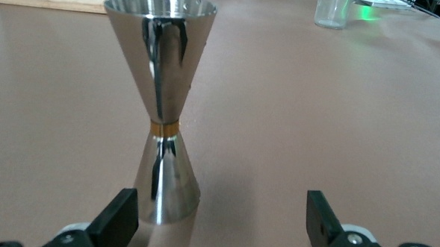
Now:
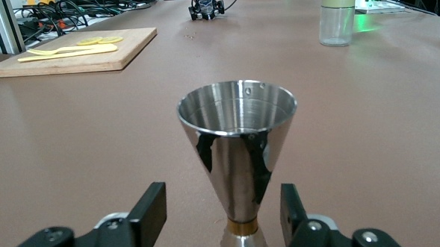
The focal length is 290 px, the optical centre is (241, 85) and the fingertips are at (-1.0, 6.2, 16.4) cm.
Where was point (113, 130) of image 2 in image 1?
[88, 62]
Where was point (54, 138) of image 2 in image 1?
[31, 59]
